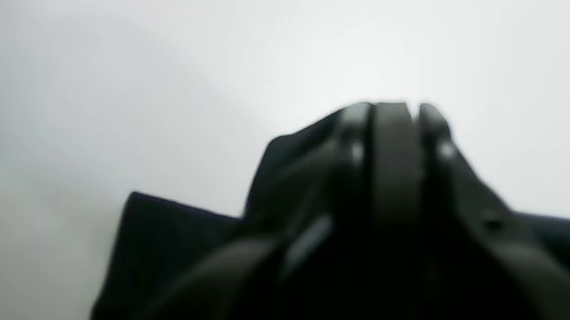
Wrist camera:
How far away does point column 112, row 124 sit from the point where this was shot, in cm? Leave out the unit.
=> 30.5
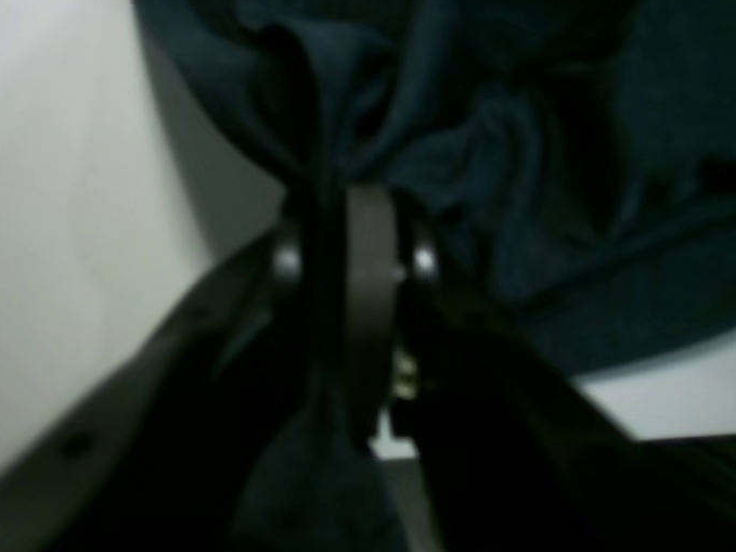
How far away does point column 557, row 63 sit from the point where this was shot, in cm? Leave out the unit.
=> 15.6
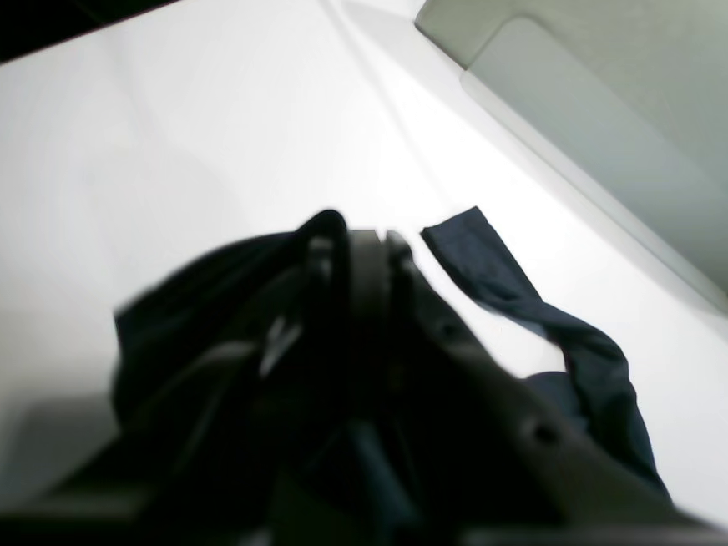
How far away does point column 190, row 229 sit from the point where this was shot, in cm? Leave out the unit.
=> 31.0
